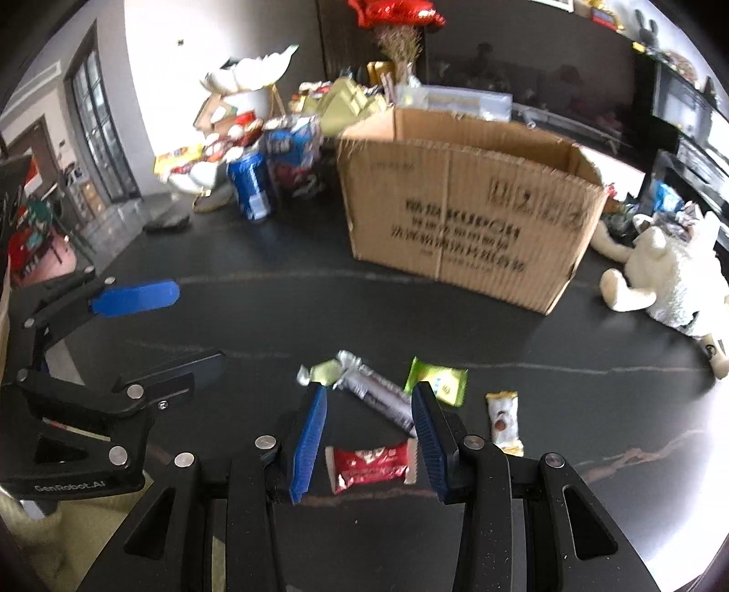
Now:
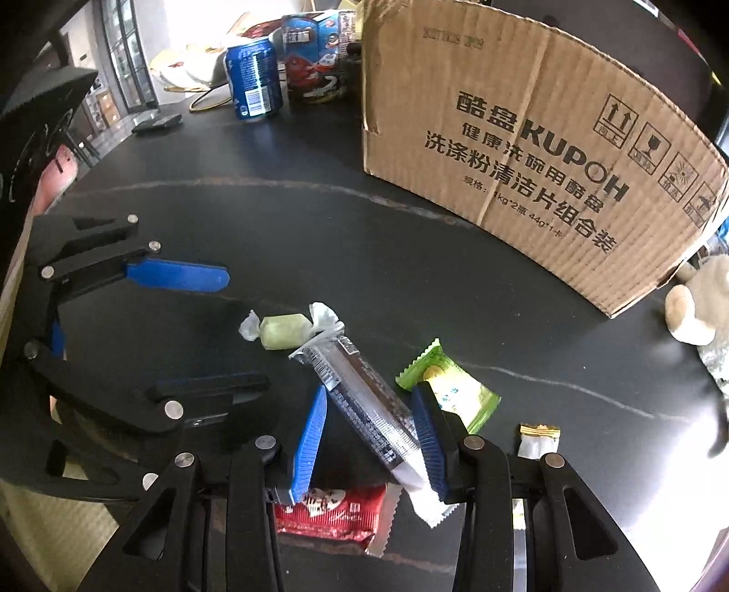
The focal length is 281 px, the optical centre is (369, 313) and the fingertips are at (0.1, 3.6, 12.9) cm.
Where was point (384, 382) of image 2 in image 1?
[393, 384]
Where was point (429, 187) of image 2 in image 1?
[400, 261]
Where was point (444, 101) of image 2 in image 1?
[397, 206]
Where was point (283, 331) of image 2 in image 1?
[326, 373]
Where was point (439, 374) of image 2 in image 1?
[428, 374]
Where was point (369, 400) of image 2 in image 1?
[386, 396]
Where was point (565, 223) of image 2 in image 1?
[489, 262]
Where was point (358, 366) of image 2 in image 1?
[375, 380]
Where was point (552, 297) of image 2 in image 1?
[497, 311]
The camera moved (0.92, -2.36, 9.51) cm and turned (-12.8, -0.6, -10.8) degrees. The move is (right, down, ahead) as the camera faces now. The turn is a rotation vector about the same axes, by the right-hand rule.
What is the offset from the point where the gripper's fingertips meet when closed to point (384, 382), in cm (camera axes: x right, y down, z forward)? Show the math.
Same point in image 1: (393, 384)
Lens distortion: small
With the camera's turn undone = (393, 384) rotated by (12.8, 0.6, 10.8) degrees = (388, 324)
Shift in y = 324 - 382 = -58 px
Pixels from centre = 324 - 313 = 11 px
Depth = (focal length × move down - pixels from centre × move ahead) / shift = (281 × (-2.36) - 11 × 9.51) / (-58) = (-663.16 - 104.61) / (-58) = -767.77 / (-58) = 13.2 cm
Right of the camera = (x - centre x) × depth / focal length = (384 - 369) × 13.2 / 281 = 0.7 cm
Down from the camera = (y - centre y) × depth / focal length = (382 - 313) × 13.2 / 281 = 3.2 cm
Offset = (right, down, depth) - fingertips = (0.7, 3.2, 13.2) - (0.1, 3.6, 12.9) = (0.6, -0.4, 0.3) cm
Would closing now pinch that exact spot? yes
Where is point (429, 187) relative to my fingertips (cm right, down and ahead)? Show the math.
Same point in image 1: (400, 261)
Lens distortion: too large to triangulate
Depth ≈ 18.1 cm
Right of the camera ≈ 4.3 cm
Down from the camera ≈ -8.9 cm
Offset = (right, down, depth) - fingertips = (4.3, -8.9, 18.1) - (0.1, 3.6, 12.9) = (4.2, -12.5, 5.2) cm
Would closing now pinch that exact spot? no
